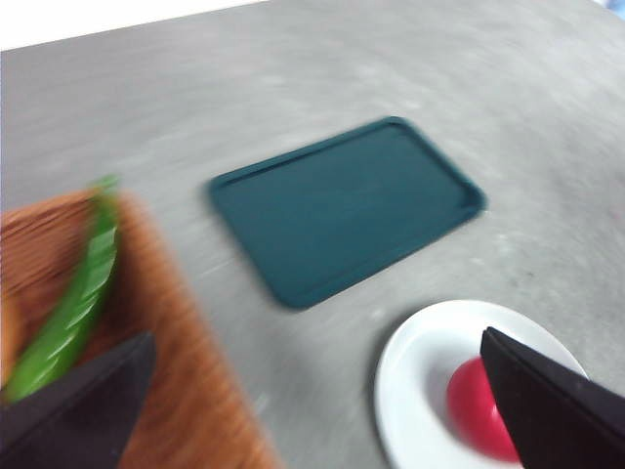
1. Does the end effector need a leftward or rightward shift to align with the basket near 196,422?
left
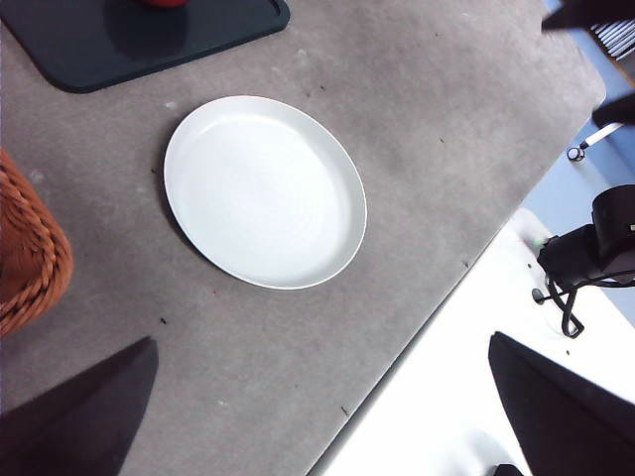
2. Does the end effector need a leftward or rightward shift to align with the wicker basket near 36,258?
left
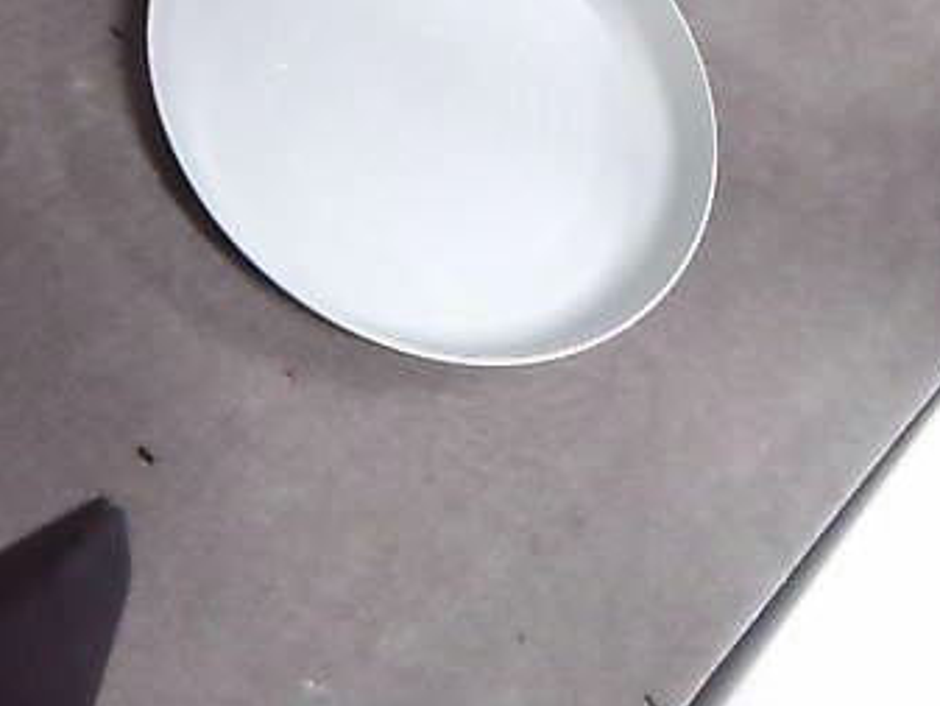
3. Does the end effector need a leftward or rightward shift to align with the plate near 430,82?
left
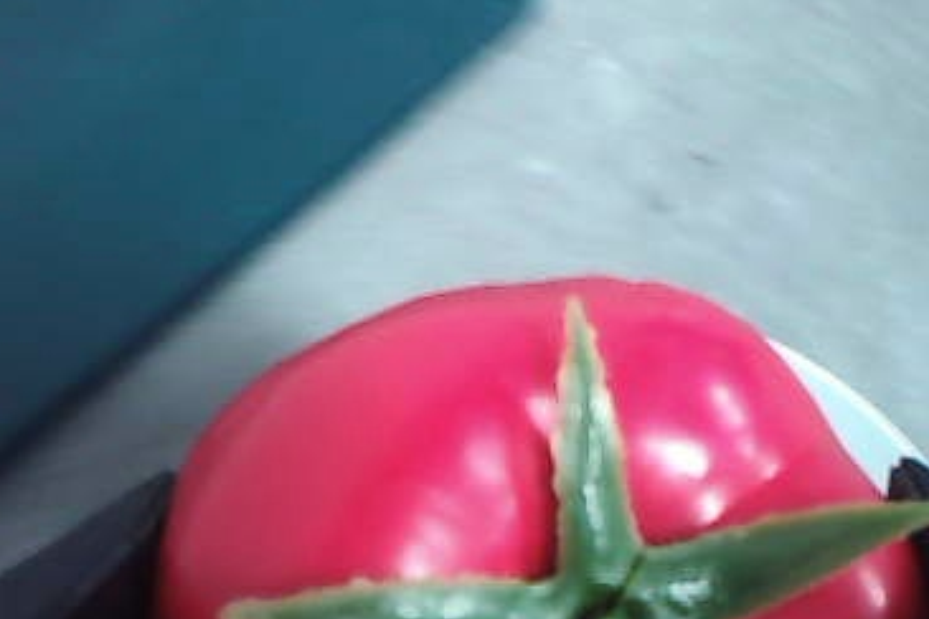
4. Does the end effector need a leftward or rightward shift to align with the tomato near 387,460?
left
